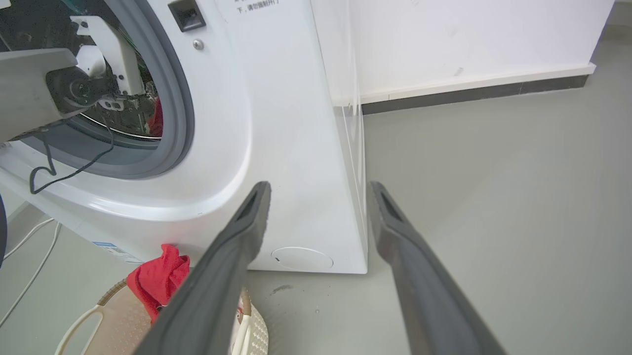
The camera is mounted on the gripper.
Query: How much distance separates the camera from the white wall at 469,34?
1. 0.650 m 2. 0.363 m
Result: 1
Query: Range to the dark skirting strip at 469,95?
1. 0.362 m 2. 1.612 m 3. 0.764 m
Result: 3
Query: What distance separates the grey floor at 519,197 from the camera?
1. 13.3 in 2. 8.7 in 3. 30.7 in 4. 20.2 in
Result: 4
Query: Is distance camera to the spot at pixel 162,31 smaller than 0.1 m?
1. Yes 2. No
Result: 2
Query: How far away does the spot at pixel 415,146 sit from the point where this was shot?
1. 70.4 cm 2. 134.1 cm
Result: 1
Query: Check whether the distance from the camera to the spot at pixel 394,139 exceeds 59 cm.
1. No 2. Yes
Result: 2
